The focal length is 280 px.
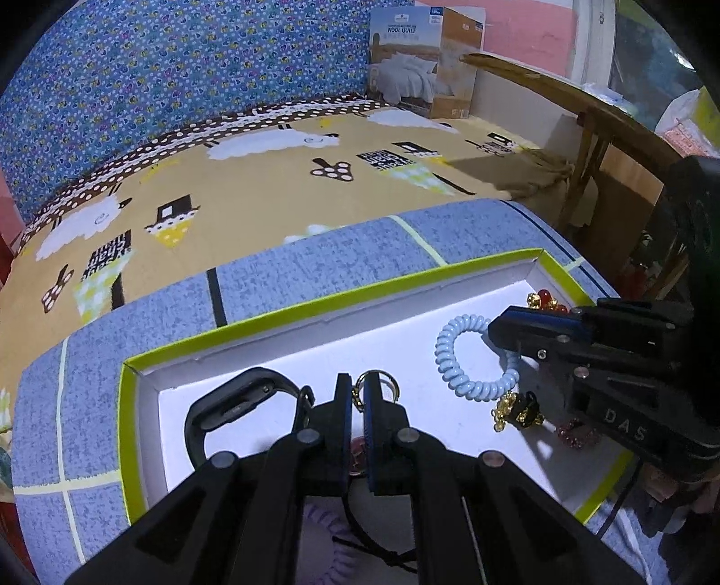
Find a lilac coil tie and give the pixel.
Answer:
[324, 531]

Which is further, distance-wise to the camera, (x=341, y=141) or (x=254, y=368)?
(x=341, y=141)

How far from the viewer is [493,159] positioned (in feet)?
1.91

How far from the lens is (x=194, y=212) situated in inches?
14.44

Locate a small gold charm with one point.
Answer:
[358,400]

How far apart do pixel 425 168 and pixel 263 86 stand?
2.753ft

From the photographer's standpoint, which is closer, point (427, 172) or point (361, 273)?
point (361, 273)

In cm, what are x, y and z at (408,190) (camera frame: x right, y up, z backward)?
(8.3, 19.0, -41.1)

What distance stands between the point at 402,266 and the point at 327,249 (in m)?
0.06

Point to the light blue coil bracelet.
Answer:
[468, 360]

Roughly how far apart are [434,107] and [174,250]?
1029mm

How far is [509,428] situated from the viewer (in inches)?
4.71

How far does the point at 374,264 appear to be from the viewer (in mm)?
188

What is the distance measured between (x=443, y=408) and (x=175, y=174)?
68.9 centimetres

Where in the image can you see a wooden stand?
[585,117]

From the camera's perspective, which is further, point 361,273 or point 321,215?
point 321,215

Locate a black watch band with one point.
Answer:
[234,401]

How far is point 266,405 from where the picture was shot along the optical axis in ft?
0.41

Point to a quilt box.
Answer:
(423,63)

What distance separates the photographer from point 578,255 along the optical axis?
0.735 feet

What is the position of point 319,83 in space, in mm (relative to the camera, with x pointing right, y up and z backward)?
(-157, 967, -891)

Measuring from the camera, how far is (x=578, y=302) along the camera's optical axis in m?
0.15

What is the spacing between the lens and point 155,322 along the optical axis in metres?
0.15
